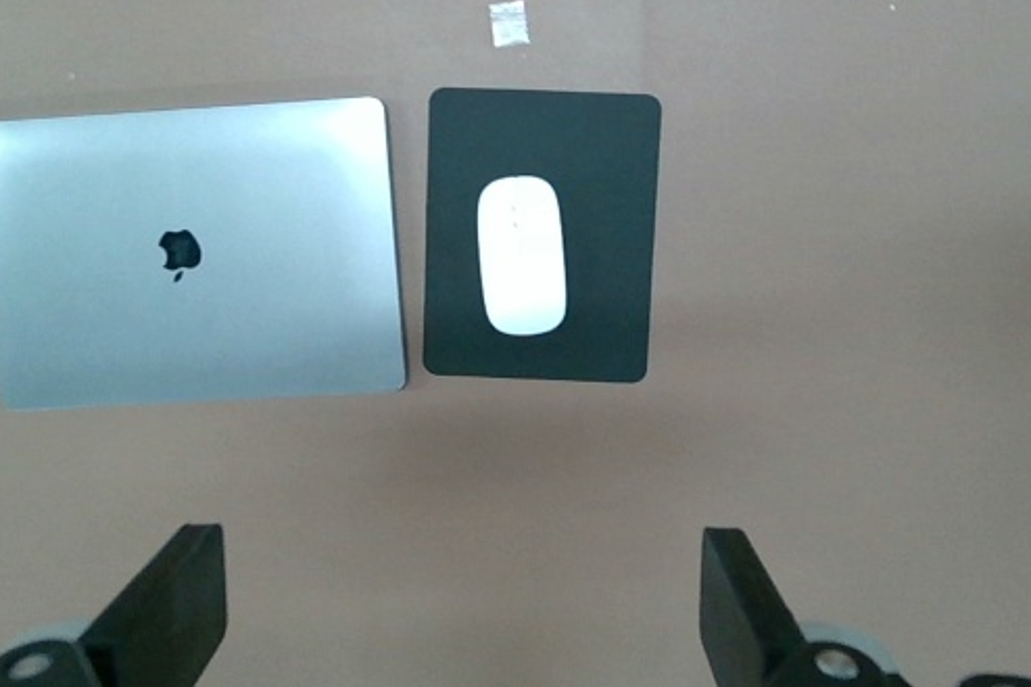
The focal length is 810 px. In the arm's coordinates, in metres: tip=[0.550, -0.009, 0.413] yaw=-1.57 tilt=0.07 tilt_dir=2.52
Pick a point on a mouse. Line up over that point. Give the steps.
Mouse: at (520, 243)
Spot straight below the gripper: (523, 249)
Offset right in the image ~ -0.002 m
Offset up in the image ~ 0.004 m
Image right, in the arm's axes = (cos(yaw), sin(yaw)) = (cos(-1.57), sin(-1.57)) = (0.001, -1.000)
Image up, in the arm's axes = (-sin(yaw), cos(yaw)) = (1.000, 0.001)
Move = offset right * image right + offset up * image up = -0.002 * (0.001, -1.000) + 0.004 * (1.000, 0.001) = (0.004, 0.002) m
Goal = tip + move = (0.550, -0.009) + (0.004, 0.002) = (0.554, -0.007) m
Distance to move = sqrt(0.004**2 + 0.002**2) = 0.004 m
Lined up before the move (within 0.02 m)? 0.004 < 0.02, so yes
